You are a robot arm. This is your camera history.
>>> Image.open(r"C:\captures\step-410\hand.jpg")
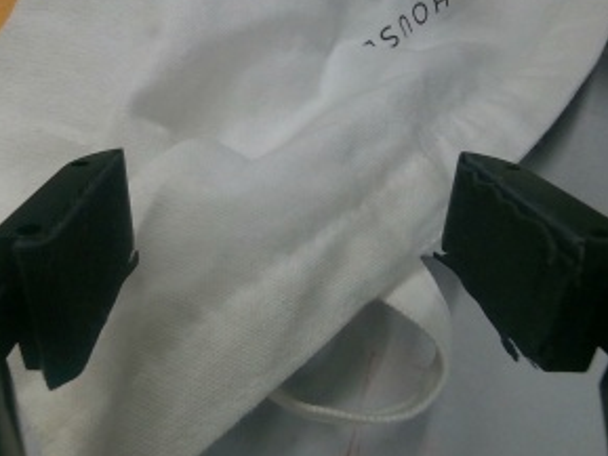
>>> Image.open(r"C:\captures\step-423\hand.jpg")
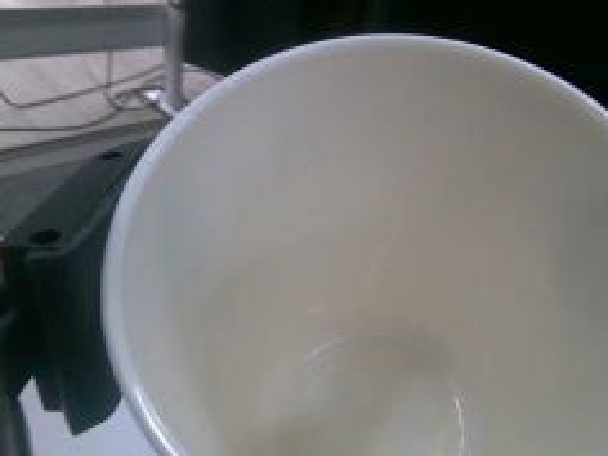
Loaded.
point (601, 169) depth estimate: 3.5 inches.
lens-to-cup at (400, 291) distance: 5.2 inches.
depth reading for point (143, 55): 97.7 inches.
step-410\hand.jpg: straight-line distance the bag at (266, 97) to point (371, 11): 2.8 inches.
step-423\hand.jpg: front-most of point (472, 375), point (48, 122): Point (472, 375).
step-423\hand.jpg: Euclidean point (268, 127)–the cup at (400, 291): 2.1 inches.
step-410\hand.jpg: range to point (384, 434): 5.9 inches.
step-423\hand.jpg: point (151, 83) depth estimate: 89.4 inches.
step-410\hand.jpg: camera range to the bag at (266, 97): 6.2 inches.
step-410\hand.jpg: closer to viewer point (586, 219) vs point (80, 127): Point (586, 219).
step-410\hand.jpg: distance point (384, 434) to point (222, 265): 3.3 inches.
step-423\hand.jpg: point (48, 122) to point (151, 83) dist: 19.4 inches.
